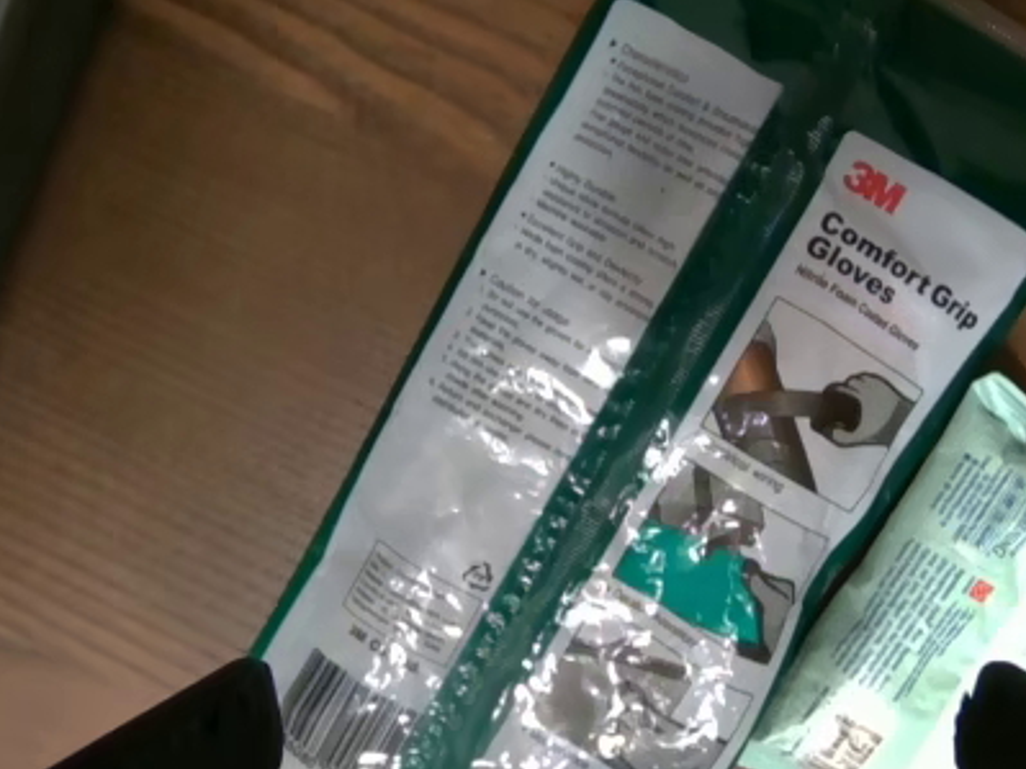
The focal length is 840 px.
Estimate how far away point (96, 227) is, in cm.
23.7
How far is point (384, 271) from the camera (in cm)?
23.4
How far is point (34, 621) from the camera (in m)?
0.25
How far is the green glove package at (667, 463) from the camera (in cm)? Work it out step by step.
Real size ≈ 12.9 cm
Edge pixels: (432, 318), (839, 569)
Size in the image = sqrt((839 - 432)^2 + (569 - 318)^2) = 478 px
Depth = focal length * real size / size in the image = 840 * 12.9 / 478 = 22.7 cm
